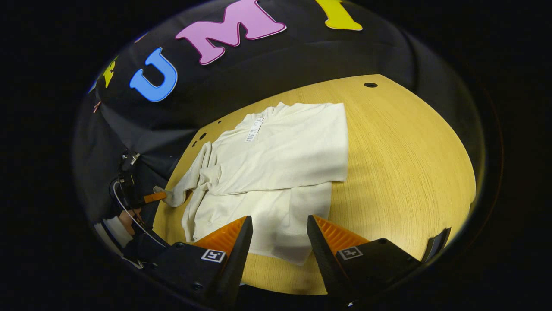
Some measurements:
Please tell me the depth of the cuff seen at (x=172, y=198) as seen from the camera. roughly 42.1 cm
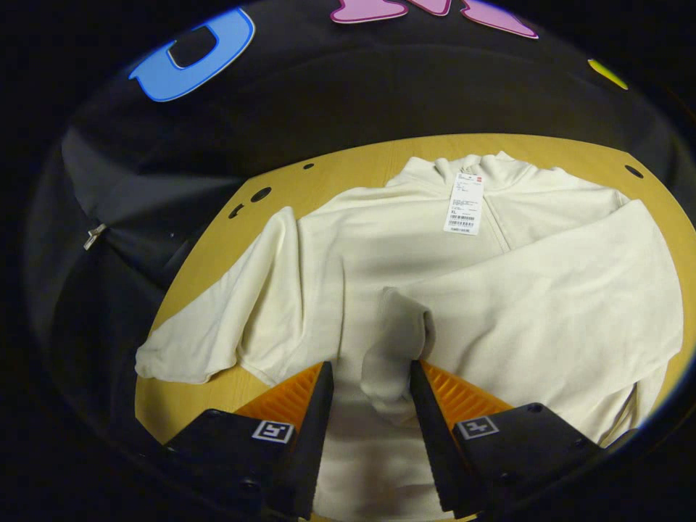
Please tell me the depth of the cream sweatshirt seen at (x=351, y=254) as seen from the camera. roughly 25.5 cm
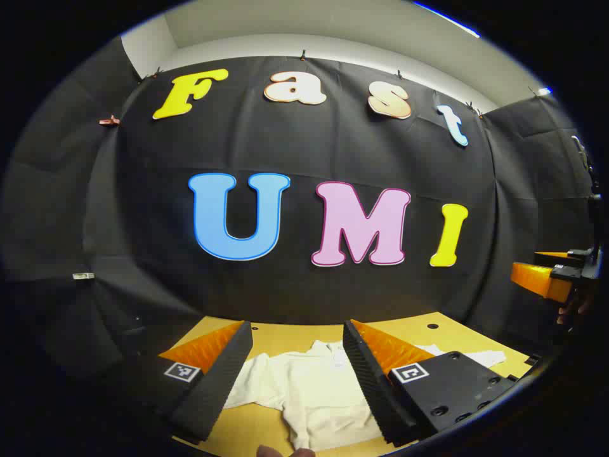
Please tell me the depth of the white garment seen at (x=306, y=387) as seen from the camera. roughly 34.5 cm
